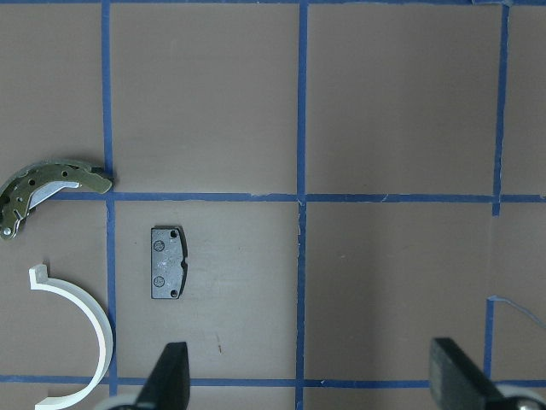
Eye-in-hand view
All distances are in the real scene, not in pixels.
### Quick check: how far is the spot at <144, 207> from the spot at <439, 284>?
About 383 millimeters.

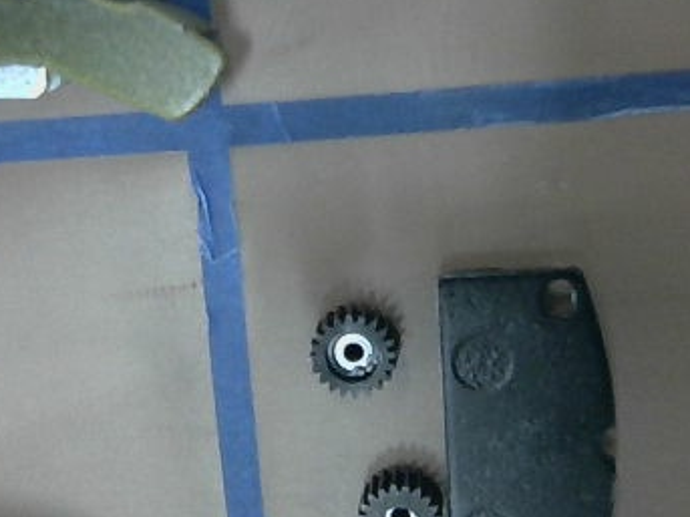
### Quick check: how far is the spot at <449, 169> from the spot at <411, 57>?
About 28 millimeters.

